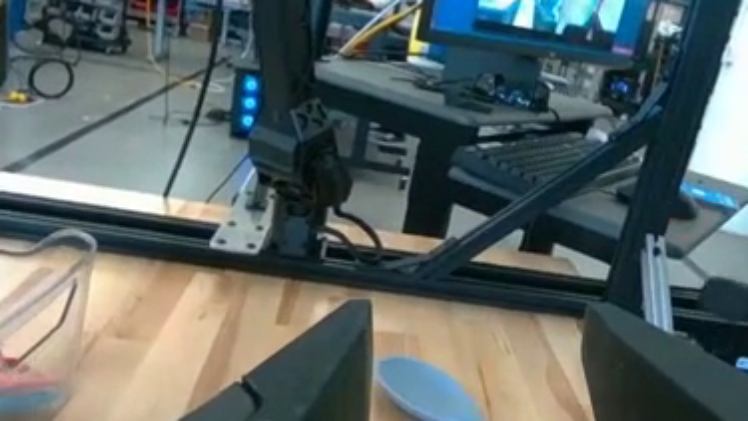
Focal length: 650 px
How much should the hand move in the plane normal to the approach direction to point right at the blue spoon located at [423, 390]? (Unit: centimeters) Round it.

1 cm left, 24 cm down

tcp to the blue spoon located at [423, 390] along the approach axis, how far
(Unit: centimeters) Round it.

about 32 cm

